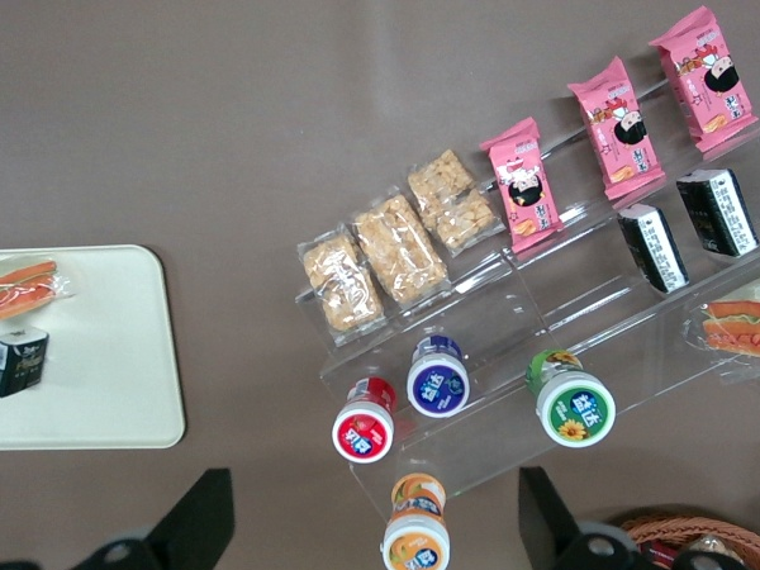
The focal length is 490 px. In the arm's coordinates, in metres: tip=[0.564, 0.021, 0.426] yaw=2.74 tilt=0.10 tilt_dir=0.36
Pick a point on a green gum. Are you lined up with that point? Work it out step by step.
Green gum: at (574, 404)
Spot straight below the gripper: (429, 283)
Gap right in the picture ≈ 0.114 m
Gap up in the picture ≈ -0.063 m
Picture right, in the arm's axes = (cos(yaw), sin(yaw)) = (cos(2.74), sin(2.74)) = (-0.920, 0.391)
Picture up, in the arm's axes = (-sin(yaw), cos(yaw)) = (-0.391, -0.920)
Move = gap right · picture right + gap up · picture up = 0.114 · (-0.920, 0.391) + (-0.063) · (-0.391, -0.920) = (-0.080, 0.103) m
Goal = tip + move = (0.564, 0.021) + (-0.080, 0.103) = (0.484, 0.124) m
Length of the move = √((-0.080)² + 0.103²) = 0.130 m
Lined up (within 0.02 m)? 0.130 ≥ 0.02, so no
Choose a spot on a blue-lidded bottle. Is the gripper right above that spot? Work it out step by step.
Blue-lidded bottle: at (438, 381)
Spot straight below the gripper: (429, 283)
Gap right in the picture ≈ 0.012 m
Gap up in the picture ≈ -0.069 m
Picture right, in the arm's axes = (cos(yaw), sin(yaw)) = (cos(2.74), sin(2.74)) = (-0.920, 0.391)
Picture up, in the arm's axes = (-sin(yaw), cos(yaw)) = (-0.391, -0.920)
Move = gap right · picture right + gap up · picture up = 0.012 · (-0.920, 0.391) + (-0.069) · (-0.391, -0.920) = (0.016, 0.068) m
Goal = tip + move = (0.564, 0.021) + (0.016, 0.068) = (0.580, 0.089) m
Length of the move = √(0.016² + 0.068²) = 0.070 m
Lined up (within 0.02 m)? 0.070 ≥ 0.02, so no
